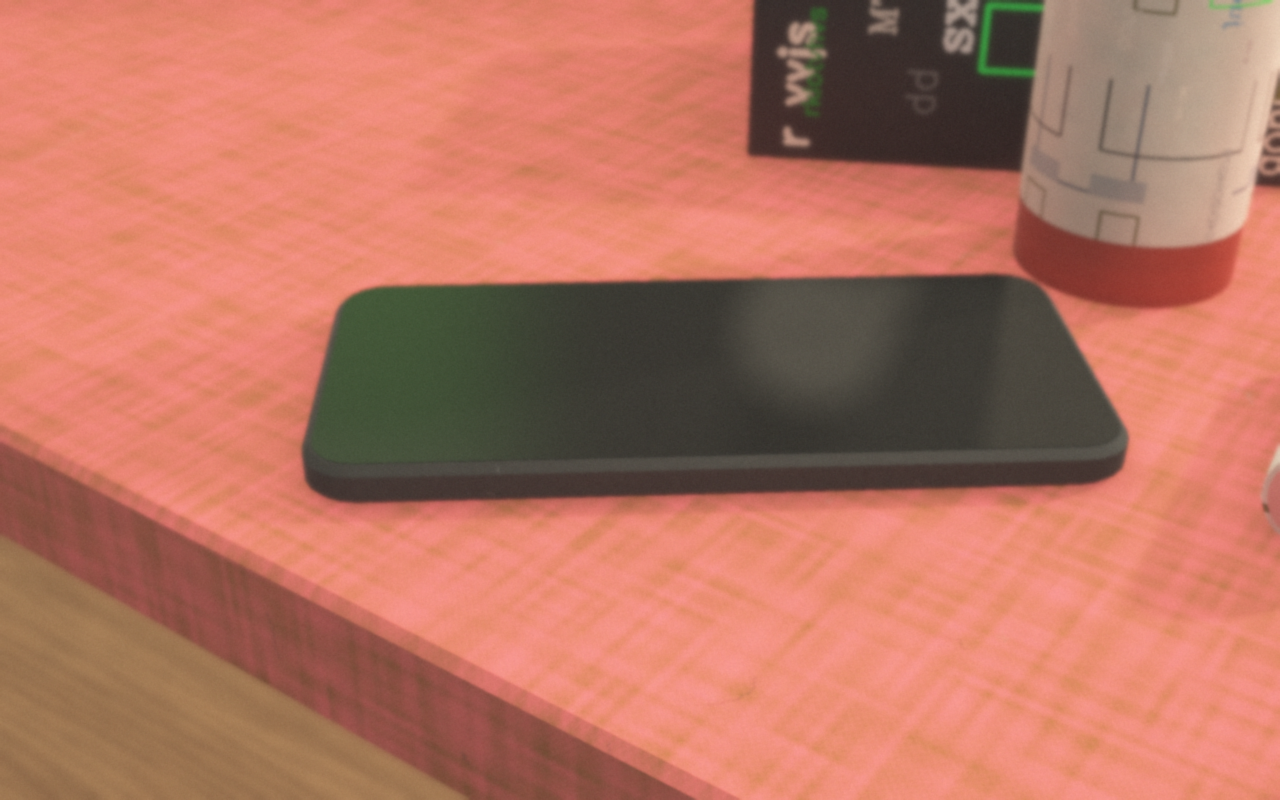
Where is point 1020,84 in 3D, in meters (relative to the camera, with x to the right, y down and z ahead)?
(0.096, -0.079, 0.400)

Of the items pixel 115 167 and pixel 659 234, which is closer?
pixel 659 234

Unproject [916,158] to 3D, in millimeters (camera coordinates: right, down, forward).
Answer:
(72, -63, 414)

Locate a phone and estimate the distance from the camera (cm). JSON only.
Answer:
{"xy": [704, 389], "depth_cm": 30.2}

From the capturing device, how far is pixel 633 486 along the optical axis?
283 mm

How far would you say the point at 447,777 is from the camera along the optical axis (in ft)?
0.86

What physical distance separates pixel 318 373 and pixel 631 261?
82mm

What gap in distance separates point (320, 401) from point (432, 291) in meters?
0.05

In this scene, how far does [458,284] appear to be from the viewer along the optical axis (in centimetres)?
34.0

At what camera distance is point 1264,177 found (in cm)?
40.3

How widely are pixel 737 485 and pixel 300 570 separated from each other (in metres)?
0.08

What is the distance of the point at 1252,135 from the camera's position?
33.4cm

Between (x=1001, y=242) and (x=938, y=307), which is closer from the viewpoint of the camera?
(x=938, y=307)

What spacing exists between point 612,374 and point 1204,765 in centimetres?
13.0

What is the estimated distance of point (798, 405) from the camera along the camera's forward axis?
29.7cm

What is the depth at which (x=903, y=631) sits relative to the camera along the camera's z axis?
25.4 centimetres

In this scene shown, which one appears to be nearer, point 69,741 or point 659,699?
point 659,699

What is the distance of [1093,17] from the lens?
32.4 centimetres
